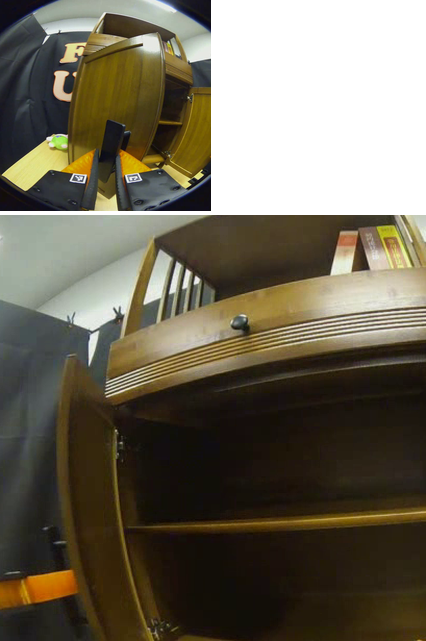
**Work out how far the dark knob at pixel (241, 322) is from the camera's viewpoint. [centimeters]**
47.3 centimeters

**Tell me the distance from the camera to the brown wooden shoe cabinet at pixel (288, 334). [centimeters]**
44.9 centimeters

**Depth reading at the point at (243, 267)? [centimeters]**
96.7 centimeters

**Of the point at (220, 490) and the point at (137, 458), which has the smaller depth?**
The point at (137, 458)

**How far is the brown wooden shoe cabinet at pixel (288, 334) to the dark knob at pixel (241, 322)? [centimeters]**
7.5 centimeters

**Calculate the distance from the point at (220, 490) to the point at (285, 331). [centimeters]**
57.6 centimeters

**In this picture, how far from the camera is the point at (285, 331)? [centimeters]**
45.4 centimeters

